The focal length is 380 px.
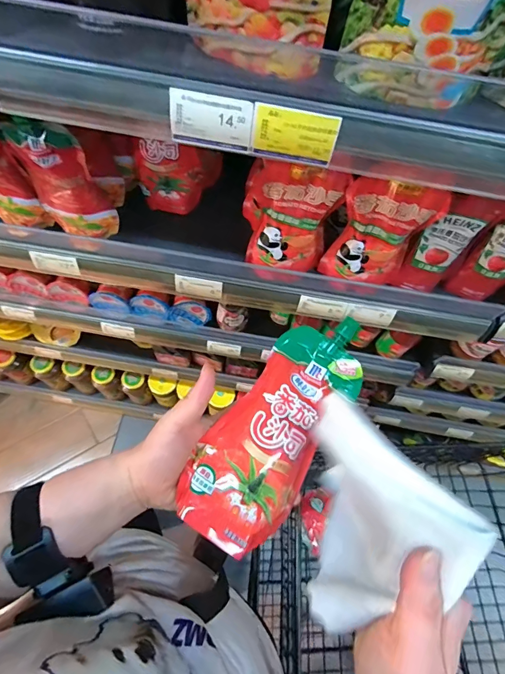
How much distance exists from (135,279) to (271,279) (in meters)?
0.200

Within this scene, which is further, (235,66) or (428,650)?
(235,66)

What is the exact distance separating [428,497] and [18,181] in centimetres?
52.8

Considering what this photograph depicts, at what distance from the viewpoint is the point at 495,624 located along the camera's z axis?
63.3 centimetres

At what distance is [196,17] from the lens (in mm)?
291

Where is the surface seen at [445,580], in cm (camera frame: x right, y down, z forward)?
(10.4, 13.2, 20.6)

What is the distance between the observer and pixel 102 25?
27.7 cm

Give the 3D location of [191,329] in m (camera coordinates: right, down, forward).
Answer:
(-0.119, -0.015, 0.742)

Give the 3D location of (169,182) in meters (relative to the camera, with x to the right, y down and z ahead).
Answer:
(-0.111, -0.205, 0.508)

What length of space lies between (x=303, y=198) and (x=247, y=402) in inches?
8.78

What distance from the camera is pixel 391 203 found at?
394mm

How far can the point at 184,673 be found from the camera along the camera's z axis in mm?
277

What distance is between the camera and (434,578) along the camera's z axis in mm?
206

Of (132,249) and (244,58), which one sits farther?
(132,249)

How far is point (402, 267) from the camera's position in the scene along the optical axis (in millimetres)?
491

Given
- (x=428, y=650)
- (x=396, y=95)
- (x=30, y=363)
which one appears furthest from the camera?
(x=30, y=363)

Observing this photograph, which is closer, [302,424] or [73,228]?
[302,424]

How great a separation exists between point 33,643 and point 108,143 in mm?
499

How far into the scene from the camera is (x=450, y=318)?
53.1 centimetres

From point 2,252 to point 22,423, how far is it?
3.771 ft

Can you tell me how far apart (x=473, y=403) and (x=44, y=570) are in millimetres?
864

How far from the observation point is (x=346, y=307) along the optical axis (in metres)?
0.526

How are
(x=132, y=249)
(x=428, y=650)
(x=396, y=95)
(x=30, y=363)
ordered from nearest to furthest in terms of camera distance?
(x=428, y=650), (x=396, y=95), (x=132, y=249), (x=30, y=363)
